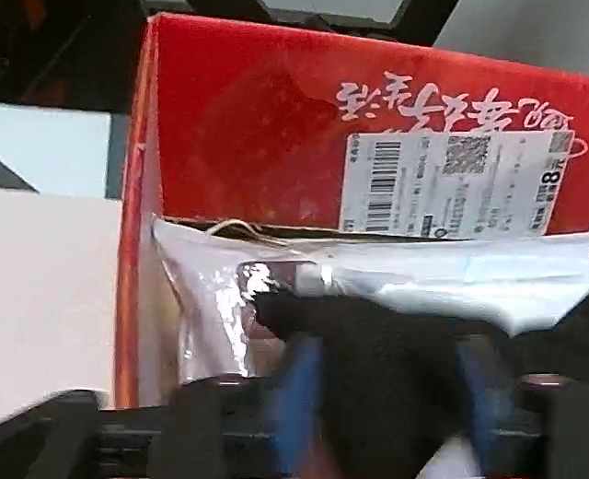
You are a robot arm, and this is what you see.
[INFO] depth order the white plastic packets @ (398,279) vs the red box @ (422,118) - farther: the red box
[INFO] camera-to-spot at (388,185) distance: 36.4 cm
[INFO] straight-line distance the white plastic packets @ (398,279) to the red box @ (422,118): 12.2 cm
